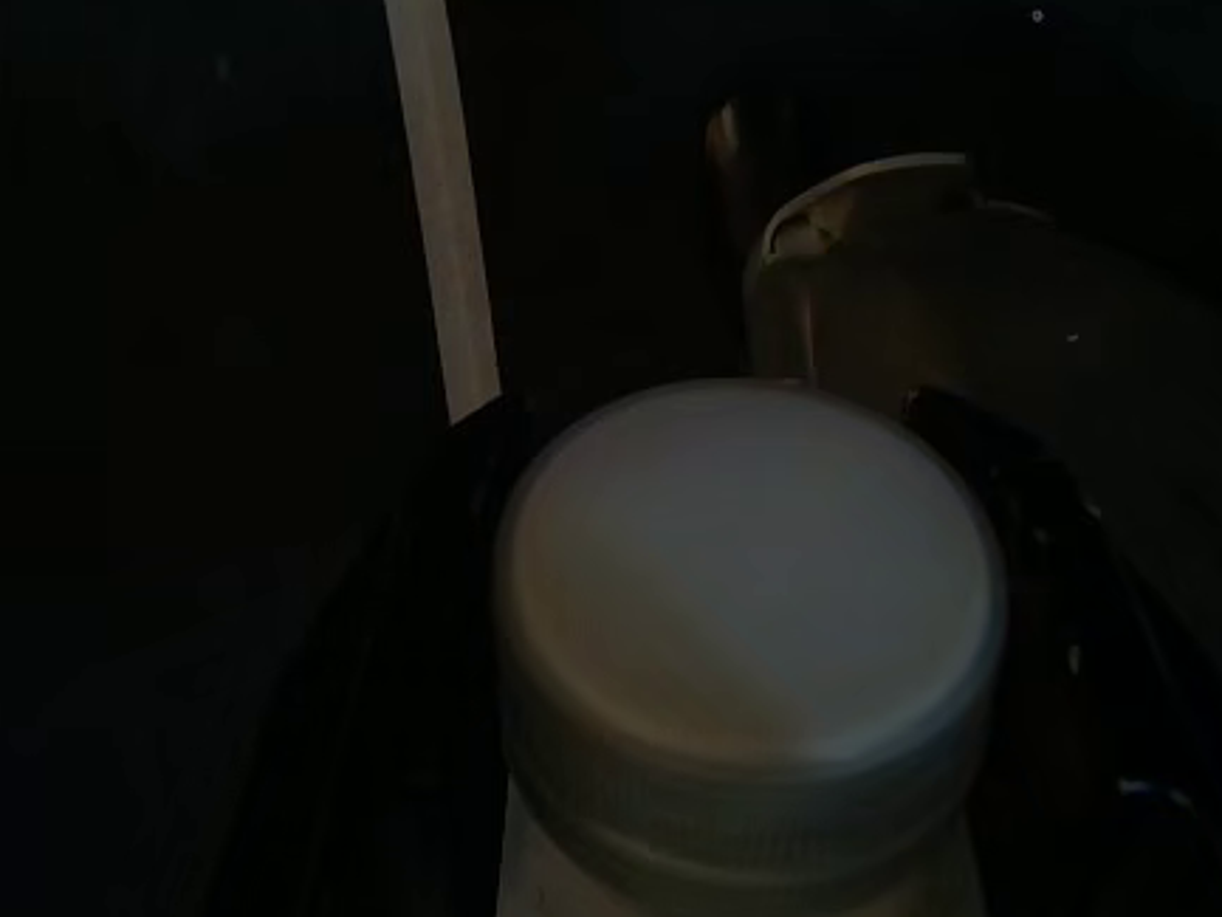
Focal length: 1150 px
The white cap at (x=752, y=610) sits 7.2 centimetres from the camera.
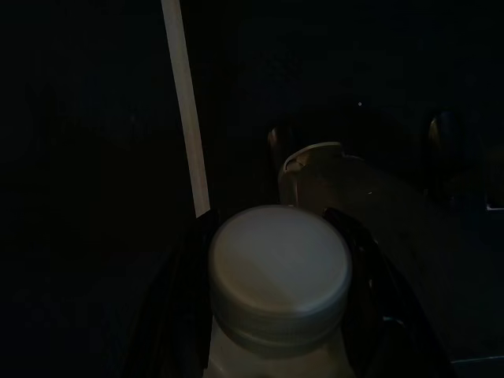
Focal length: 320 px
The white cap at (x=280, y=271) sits 7.3 centimetres from the camera.
